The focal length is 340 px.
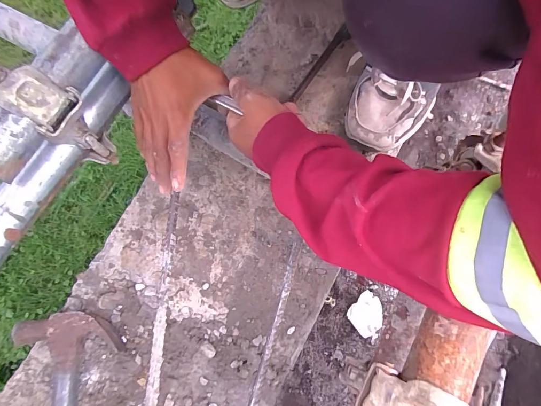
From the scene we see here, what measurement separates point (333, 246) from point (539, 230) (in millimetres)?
145

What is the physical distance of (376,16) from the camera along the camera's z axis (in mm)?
166

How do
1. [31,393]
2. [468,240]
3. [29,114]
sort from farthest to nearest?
[31,393]
[29,114]
[468,240]

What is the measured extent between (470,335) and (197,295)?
1.027 feet

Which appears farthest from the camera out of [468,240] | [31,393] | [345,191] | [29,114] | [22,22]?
[22,22]

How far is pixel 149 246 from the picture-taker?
0.457 m

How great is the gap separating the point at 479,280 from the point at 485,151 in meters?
0.152

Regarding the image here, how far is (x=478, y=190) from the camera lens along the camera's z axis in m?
0.199

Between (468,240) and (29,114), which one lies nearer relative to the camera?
(468,240)

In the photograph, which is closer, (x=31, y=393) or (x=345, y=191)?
(x=345, y=191)

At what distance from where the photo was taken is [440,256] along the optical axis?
19.8 centimetres

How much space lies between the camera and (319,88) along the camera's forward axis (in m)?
0.510

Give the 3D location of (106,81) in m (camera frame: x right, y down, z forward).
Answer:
(-0.191, -0.141, 0.391)

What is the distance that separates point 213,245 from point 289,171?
21.9 cm

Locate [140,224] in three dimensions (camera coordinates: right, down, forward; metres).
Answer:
(-0.180, 0.030, 0.465)

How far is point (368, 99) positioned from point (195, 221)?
28.7cm

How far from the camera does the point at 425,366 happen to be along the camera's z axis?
0.247 m

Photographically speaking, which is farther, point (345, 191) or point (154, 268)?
point (154, 268)

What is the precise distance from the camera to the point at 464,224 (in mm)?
192

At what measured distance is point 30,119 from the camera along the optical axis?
31.4 centimetres

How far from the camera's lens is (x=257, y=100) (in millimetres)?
303

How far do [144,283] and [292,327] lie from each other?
0.202m

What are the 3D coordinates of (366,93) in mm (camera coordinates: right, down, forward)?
(129, -147, 457)
